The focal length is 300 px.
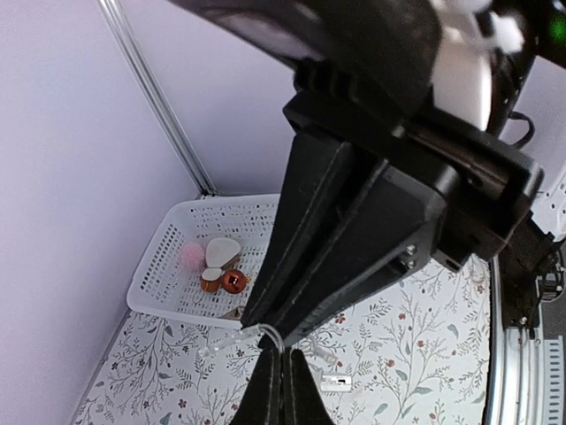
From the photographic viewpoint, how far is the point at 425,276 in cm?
47.9

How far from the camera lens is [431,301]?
44.6 centimetres

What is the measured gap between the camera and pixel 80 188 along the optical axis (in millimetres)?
514

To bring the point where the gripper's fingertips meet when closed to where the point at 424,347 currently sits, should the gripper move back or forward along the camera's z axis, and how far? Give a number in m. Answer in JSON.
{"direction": "forward", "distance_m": 0.304}

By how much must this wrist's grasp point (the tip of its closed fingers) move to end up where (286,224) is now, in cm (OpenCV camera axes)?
(0.2, -4.7, 0.8)

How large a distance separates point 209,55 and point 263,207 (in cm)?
33.3

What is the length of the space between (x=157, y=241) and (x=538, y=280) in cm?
73.3

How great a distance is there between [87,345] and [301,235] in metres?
0.658

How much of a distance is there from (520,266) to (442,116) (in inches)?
16.93

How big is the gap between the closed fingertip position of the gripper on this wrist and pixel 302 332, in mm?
14

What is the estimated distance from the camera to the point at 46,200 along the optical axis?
443mm

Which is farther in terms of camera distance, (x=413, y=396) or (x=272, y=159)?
(x=272, y=159)

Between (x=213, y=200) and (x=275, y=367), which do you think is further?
(x=213, y=200)

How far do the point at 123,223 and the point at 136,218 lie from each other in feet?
0.132

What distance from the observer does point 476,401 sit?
1.020 ft

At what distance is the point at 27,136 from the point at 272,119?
19.50 inches

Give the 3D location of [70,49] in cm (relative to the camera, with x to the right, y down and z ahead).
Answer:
(-41.8, -31.7, 44.1)

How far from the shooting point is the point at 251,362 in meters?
0.463

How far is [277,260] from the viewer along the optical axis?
10.3 centimetres

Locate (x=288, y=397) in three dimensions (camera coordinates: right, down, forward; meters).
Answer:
(0.002, 0.048, 0.067)

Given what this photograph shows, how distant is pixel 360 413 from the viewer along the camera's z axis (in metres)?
0.359

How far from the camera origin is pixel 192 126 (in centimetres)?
71.1

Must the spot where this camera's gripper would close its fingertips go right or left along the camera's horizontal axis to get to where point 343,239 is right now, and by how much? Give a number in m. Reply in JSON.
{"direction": "right", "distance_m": 0.019}

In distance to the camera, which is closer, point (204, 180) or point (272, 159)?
point (272, 159)

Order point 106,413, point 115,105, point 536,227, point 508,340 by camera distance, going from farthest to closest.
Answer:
point 115,105 > point 106,413 > point 508,340 > point 536,227

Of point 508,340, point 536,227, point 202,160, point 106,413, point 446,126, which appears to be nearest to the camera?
point 446,126

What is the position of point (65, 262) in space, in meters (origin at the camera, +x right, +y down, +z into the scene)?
(-0.422, 0.105, 0.484)
